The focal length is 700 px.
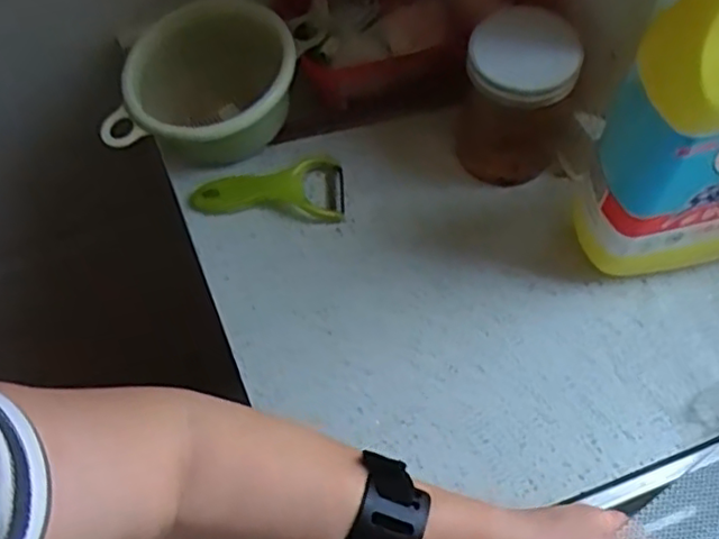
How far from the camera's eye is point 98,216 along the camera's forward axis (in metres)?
0.83

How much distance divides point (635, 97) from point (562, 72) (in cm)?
8.5

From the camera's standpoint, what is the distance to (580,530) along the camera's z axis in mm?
379

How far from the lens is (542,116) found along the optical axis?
59.7 cm

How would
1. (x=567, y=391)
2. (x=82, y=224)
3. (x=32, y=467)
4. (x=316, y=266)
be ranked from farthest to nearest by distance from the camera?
(x=82, y=224) > (x=316, y=266) > (x=567, y=391) > (x=32, y=467)

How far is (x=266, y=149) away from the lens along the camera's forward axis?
64.3cm

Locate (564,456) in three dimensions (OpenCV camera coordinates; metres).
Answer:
(0.150, 0.137, 0.501)

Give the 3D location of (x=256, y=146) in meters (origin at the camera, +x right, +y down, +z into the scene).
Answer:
(-0.086, -0.101, 0.615)

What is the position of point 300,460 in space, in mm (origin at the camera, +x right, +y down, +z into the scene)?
(-30, 99, 353)

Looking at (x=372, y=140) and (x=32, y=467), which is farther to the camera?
(x=372, y=140)

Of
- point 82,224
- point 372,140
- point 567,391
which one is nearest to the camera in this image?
point 567,391

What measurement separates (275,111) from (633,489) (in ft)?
1.31

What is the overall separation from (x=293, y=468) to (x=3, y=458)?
15.0cm

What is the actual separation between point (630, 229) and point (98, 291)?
2.152ft

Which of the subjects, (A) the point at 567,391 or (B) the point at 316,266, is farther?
(B) the point at 316,266

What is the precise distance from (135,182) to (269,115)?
10.82 inches

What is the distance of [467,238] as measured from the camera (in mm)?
604

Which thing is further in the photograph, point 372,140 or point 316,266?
point 372,140

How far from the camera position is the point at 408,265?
1.932 feet

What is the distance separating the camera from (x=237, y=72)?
65.7 centimetres

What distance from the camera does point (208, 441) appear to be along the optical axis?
1.091 feet

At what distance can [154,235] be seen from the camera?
859mm

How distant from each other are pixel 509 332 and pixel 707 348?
0.15 metres
